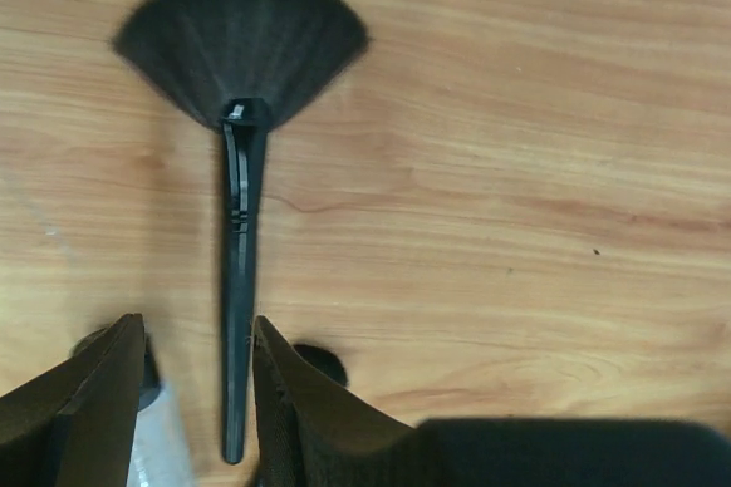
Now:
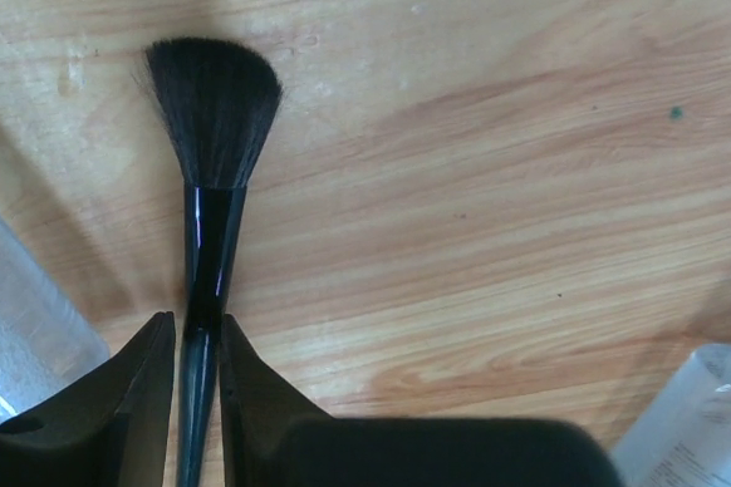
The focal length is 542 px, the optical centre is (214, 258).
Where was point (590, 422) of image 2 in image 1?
out of view
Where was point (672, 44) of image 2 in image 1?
[512, 386]
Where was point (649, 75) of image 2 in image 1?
[501, 398]
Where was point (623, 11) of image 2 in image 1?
[495, 369]
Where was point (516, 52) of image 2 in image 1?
[448, 377]
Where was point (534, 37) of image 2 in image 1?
[457, 372]
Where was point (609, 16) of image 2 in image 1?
[489, 370]
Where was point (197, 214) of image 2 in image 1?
moved
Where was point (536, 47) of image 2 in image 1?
[457, 376]
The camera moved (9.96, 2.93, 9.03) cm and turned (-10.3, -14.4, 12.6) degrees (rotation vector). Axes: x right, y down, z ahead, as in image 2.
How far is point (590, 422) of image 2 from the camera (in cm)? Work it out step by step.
Match in image 1: out of view, so can't triangulate
Estimated depth ~ 19.1 cm
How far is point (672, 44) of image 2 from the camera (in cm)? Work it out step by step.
Match in image 1: (512, 386)
Lens distortion: small
Without the rotation = (512, 386) rotated by (10.3, 14.4, -12.6) degrees = (730, 205)
Shift in y = 205 - 44 = 161 px
Pixels from centre = 205 - 258 = -53 px
Depth = (focal length * move down - pixels from centre * move ahead) / shift = (542 * 2.93 - (-53) * 9.03) / 161 = (1588.06 - (-478.59)) / 161 = 2066.65 / 161 = 12.8 cm
